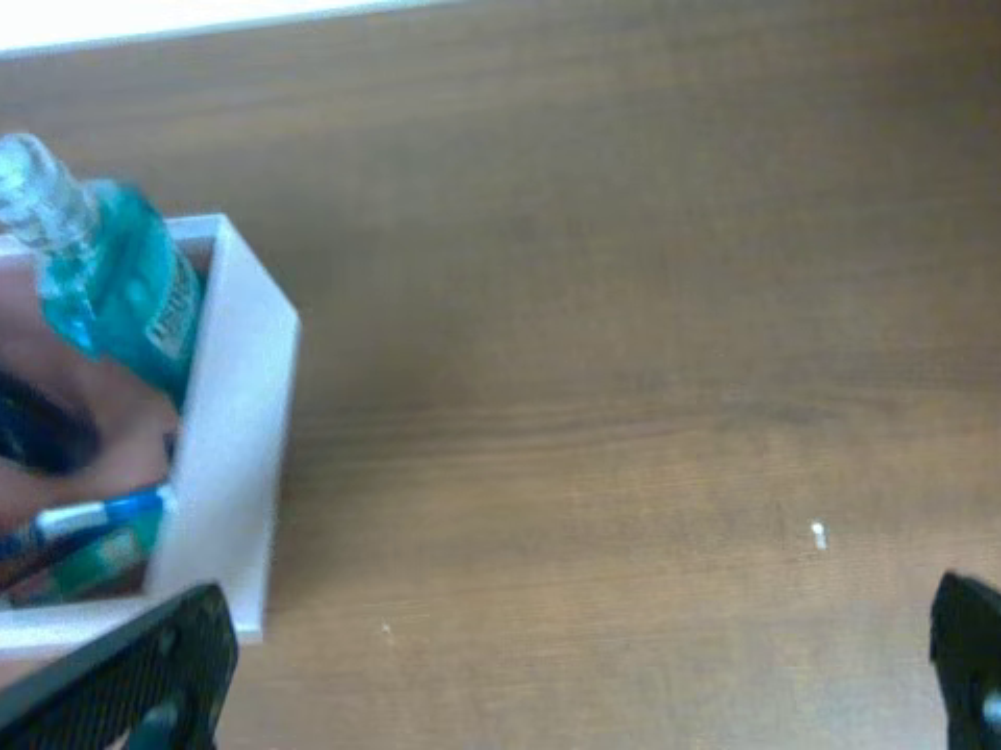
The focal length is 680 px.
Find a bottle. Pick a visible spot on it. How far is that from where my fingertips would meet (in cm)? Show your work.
Where the fingertips would meet: at (555, 621), depth ≈ 9.5 cm
Bottle: at (119, 284), depth ≈ 28.7 cm
Forward = object depth − fingertip depth = 28.7 − 9.5 = 19.2 cm
Right of the fingertips ≈ -18.7 cm
Down from the fingertips ≈ -7.3 cm
Straight-line distance = √(forward² + right² + down²) = √(19.2² + (-18.7)² + (-7.3)²) = 27.8 cm
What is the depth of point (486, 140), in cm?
48.1
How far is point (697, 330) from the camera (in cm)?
39.7
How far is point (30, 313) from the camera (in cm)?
39.3
